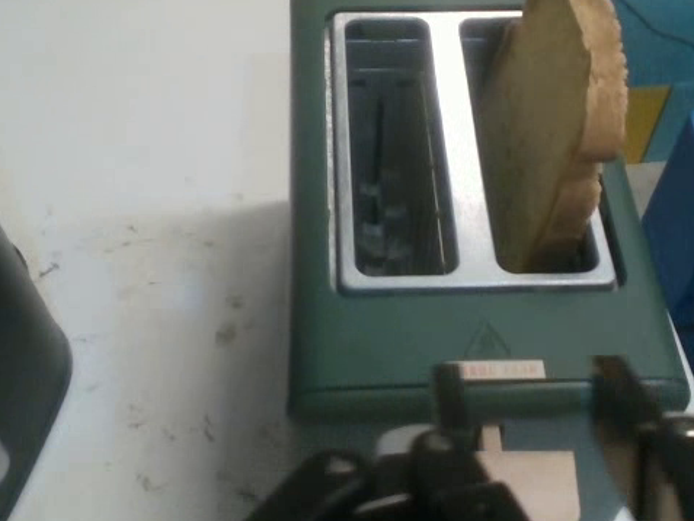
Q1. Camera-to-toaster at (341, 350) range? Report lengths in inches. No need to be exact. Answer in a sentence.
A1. The toaster at (341, 350) has a depth from the camera of 11 inches.

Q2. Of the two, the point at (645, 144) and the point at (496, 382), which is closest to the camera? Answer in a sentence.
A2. Of the point at (645, 144) and the point at (496, 382), the camera is closer to the point at (496, 382).

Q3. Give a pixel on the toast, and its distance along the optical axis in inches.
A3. (560, 101), 12 inches

